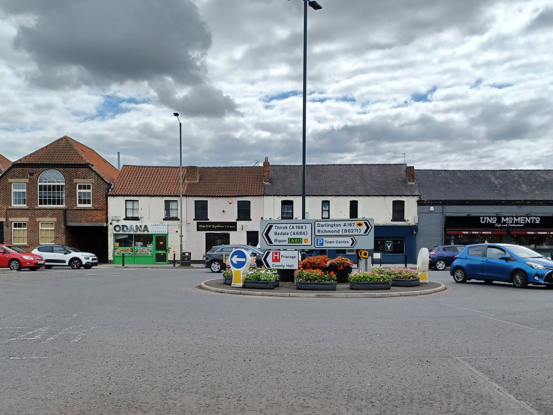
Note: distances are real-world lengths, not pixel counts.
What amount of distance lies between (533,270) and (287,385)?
13.1 meters

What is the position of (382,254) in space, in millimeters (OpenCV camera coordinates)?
(8685, 3881, 37735)

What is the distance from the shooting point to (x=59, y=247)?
28.0 m

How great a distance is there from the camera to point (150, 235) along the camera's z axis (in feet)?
120

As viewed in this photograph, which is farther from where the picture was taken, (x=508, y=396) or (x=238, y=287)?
(x=238, y=287)

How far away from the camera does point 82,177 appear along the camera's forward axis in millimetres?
36132

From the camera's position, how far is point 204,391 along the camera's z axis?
501 centimetres

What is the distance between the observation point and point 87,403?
15.3 ft

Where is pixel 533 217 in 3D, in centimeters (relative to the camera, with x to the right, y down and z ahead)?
(2108, 85, 3787)

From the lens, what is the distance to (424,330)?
8.24m

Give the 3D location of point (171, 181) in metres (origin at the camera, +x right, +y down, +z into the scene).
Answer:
(-8.88, -2.14, 38.38)

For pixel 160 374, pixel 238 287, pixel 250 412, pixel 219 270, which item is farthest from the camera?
pixel 219 270

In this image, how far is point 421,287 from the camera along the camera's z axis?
1535 cm

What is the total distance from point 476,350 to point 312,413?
11.5 feet

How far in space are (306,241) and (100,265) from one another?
22397 mm

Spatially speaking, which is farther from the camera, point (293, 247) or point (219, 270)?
point (219, 270)

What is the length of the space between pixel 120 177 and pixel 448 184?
2807 cm

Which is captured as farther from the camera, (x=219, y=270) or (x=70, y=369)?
(x=219, y=270)

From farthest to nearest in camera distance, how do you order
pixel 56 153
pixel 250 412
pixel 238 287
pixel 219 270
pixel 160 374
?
pixel 56 153
pixel 219 270
pixel 238 287
pixel 160 374
pixel 250 412

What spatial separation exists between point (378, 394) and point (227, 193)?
3285 cm

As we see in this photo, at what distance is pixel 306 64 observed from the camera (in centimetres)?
1722

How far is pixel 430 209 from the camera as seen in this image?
38130mm

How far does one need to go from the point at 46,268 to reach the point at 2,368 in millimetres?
24301
